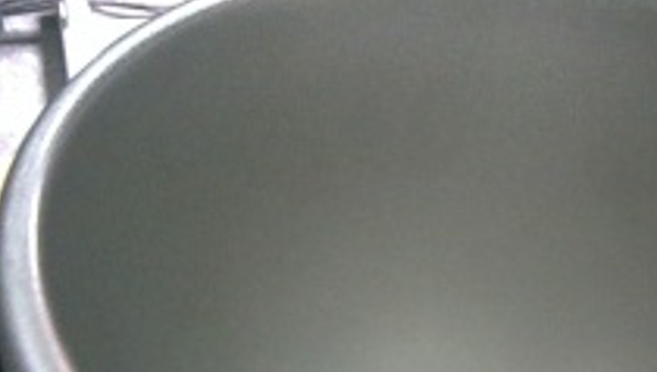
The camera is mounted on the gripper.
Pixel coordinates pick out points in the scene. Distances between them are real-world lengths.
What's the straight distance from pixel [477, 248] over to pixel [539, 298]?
20 mm
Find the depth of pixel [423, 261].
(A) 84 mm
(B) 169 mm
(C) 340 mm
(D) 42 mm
(B) 169 mm
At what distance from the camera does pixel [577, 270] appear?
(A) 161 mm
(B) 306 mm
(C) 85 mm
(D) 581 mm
(A) 161 mm
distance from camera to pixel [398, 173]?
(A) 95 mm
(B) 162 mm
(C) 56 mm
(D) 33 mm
(B) 162 mm
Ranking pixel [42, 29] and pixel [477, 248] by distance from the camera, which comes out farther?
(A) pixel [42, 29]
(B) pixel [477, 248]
(A) pixel [42, 29]
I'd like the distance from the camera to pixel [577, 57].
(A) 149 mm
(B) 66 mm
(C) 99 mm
(A) 149 mm
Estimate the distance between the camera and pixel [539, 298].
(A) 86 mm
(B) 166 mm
(B) 166 mm
